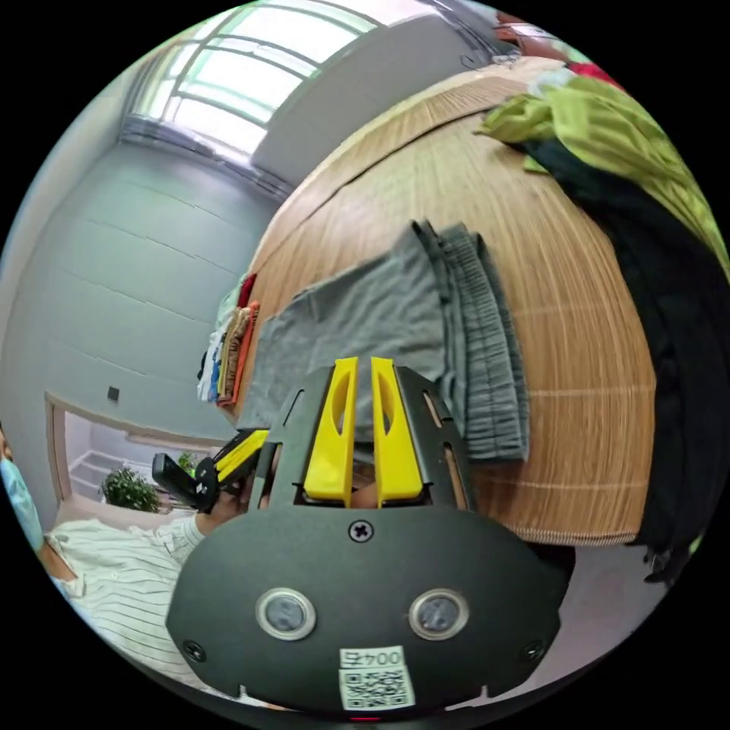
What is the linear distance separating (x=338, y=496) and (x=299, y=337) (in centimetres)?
38.6

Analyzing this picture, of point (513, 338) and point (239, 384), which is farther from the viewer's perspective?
point (239, 384)

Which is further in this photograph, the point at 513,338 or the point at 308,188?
the point at 308,188

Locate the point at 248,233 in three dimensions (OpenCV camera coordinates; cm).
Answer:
(-135.5, -156.9, 189.8)

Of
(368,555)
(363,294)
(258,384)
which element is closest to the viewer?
(368,555)

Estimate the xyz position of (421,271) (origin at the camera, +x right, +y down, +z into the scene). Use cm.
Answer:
(5.3, -9.9, 19.1)

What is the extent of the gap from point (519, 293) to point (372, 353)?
0.167m

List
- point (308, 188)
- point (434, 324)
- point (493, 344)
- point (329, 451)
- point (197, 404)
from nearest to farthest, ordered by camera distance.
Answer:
point (329, 451), point (493, 344), point (434, 324), point (308, 188), point (197, 404)

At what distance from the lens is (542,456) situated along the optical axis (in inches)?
4.80

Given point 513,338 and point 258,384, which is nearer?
point 513,338

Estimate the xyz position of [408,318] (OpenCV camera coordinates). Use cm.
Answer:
(4.1, -5.3, 20.5)

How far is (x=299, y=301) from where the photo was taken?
399 mm

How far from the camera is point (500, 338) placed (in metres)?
0.139

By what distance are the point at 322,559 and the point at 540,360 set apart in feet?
0.630

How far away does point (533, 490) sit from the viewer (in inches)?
4.67

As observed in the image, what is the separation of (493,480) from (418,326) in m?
0.150

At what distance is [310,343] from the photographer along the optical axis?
372 millimetres

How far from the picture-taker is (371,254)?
345 mm

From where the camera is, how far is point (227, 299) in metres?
1.164

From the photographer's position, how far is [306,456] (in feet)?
0.228

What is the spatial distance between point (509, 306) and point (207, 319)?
228.9 centimetres

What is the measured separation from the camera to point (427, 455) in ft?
0.229

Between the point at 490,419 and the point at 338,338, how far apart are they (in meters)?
0.238
